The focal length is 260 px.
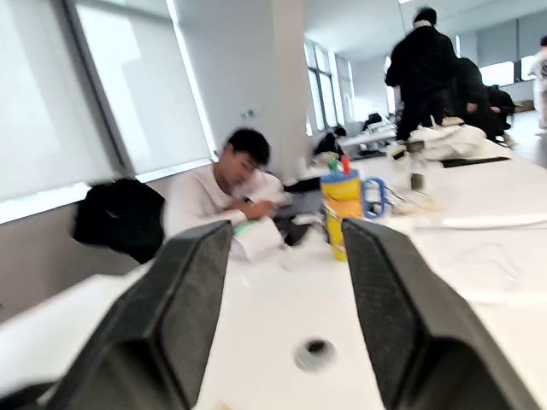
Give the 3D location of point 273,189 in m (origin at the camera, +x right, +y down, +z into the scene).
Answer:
(-0.027, -0.155, 1.433)

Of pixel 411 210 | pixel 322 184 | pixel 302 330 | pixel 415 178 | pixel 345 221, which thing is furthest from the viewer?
pixel 415 178

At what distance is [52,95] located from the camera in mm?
1626

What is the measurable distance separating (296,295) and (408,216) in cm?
45.1

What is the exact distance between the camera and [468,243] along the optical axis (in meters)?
0.56

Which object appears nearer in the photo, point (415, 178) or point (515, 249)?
point (515, 249)

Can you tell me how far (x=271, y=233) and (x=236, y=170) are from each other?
50.1 centimetres

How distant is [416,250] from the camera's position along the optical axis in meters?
0.07

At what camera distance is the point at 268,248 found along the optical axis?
0.73 m

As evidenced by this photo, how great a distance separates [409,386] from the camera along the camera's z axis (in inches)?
2.26

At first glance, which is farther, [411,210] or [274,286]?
[411,210]

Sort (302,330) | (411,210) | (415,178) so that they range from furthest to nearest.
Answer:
(415,178) → (411,210) → (302,330)

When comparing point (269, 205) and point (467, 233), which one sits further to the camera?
point (269, 205)

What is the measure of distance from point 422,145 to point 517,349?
792 mm

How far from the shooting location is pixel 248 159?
1.14 m

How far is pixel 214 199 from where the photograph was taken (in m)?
1.18

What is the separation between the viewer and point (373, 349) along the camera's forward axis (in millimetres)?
72

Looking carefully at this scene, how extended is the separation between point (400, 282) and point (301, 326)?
41.5 centimetres

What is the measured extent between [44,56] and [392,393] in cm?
237.3

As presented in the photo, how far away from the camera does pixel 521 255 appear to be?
0.48 meters

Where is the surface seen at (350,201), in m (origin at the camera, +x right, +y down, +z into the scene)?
(0.152, -0.033, 0.541)

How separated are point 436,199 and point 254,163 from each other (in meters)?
0.71

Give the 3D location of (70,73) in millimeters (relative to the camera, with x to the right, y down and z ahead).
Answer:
(-1379, -951, 1714)
